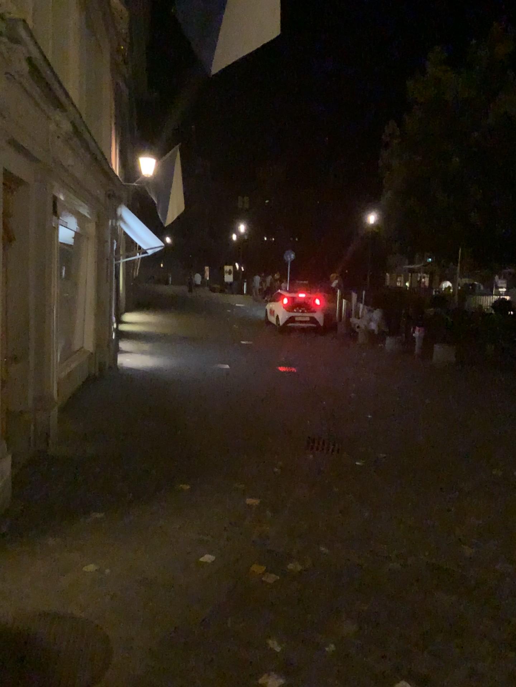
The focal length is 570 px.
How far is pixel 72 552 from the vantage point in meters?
3.31

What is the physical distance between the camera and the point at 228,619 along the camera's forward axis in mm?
2732

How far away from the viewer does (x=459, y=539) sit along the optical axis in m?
3.76

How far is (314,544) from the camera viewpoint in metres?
3.61

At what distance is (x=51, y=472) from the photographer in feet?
15.4

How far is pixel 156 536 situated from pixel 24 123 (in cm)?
308

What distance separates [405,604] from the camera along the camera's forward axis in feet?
9.63

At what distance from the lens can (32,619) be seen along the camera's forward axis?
264 centimetres

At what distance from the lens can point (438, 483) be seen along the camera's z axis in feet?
16.1

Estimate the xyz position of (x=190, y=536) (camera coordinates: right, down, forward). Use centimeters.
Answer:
(-42, 127, 363)

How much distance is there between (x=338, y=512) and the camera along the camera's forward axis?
13.7 ft

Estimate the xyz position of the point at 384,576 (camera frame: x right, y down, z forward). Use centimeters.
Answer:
(71, 135, 321)

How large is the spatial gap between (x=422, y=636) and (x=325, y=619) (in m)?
0.45

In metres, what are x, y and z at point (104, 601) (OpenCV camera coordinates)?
(-0.75, 1.31, 2.82)
